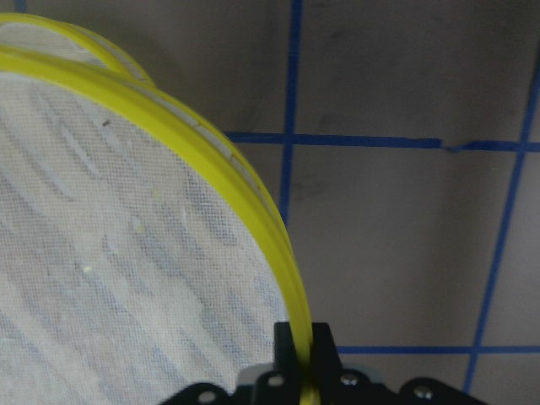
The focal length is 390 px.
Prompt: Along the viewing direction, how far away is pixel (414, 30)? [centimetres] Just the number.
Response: 38.5

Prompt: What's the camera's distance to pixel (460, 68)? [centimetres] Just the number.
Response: 39.9

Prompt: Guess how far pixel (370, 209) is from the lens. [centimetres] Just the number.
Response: 43.4

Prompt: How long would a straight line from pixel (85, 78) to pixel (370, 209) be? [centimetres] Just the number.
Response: 36.4

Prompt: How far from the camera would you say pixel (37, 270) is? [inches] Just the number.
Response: 9.0

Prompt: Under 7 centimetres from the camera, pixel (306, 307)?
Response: no

